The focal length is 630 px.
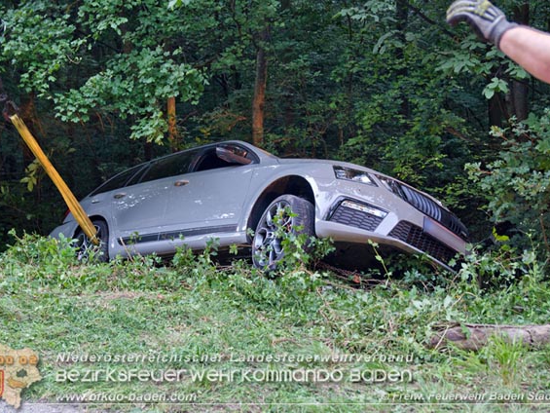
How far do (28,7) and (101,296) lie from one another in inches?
201

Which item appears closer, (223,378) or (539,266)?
(223,378)

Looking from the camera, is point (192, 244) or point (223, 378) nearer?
point (223, 378)

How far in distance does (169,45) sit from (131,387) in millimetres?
7251

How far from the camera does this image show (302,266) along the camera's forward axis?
5.02m

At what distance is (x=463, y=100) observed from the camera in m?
11.7

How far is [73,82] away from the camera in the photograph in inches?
450

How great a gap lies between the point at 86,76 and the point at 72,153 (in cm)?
237

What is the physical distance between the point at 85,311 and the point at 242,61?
7139 mm

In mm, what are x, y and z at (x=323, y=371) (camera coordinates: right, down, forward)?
(257, 872, 3345)

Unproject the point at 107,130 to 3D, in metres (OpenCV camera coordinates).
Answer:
(-3.62, -1.65, 13.62)

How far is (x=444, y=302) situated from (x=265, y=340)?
1.16m

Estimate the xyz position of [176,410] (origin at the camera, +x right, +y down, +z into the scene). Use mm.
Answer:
(-454, 941, 2914)

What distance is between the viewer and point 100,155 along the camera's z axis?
1367cm

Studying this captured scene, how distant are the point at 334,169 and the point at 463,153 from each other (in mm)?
5781

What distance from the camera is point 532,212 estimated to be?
19.9ft

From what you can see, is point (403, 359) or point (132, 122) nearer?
point (403, 359)

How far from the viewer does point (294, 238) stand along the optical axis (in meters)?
5.10

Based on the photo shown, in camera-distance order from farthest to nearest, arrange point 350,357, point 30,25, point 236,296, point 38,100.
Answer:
point 38,100
point 30,25
point 236,296
point 350,357

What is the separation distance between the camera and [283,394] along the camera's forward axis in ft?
10.1

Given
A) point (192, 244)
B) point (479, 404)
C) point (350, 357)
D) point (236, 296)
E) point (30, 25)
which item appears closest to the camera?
point (479, 404)

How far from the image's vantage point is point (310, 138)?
11.5 m

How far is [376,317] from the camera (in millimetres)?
4056
